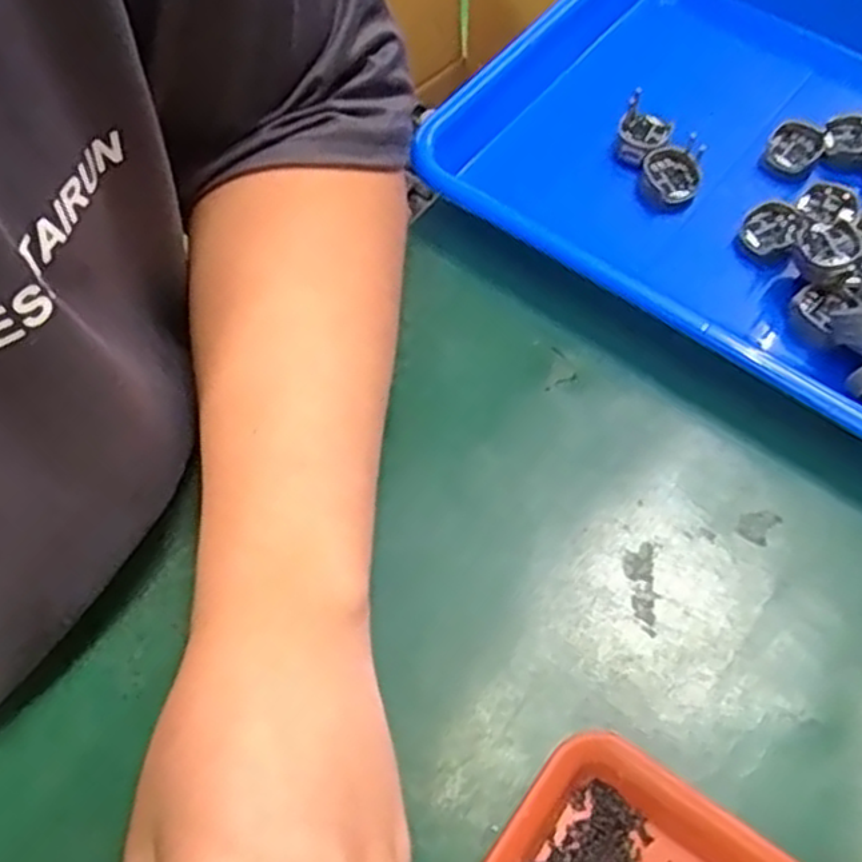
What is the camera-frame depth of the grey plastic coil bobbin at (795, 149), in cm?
42.2
